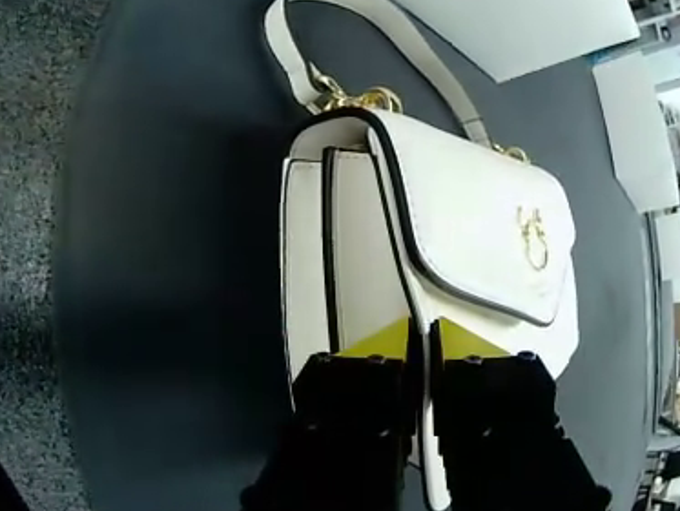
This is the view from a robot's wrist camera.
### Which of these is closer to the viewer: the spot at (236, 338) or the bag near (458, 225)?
bag near (458, 225)

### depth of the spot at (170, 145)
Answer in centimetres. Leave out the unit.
13.3

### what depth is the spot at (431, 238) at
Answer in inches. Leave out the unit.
4.5

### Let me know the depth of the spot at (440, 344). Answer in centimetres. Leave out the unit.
10.0

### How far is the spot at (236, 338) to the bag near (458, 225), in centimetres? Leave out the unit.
9.4

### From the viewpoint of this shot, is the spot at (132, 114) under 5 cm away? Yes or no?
No

